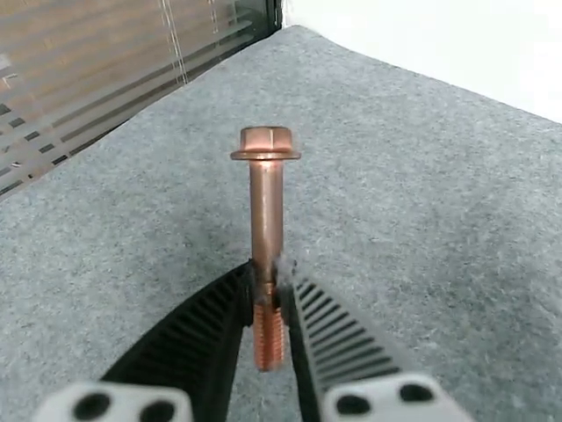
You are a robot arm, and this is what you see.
**Which is closer to the camera if you compare the spot at pixel (371,372) and the bolt near (266,203)? Tell me briefly.**
It's the spot at pixel (371,372).

**How far away from the viewer does the spot at pixel (212,126) sit? Tell me briefly.**
The depth is 19 inches.

**Estimate the distance between the camera and the spot at pixel (471,177). Tell me briefly.**
About 16 inches.

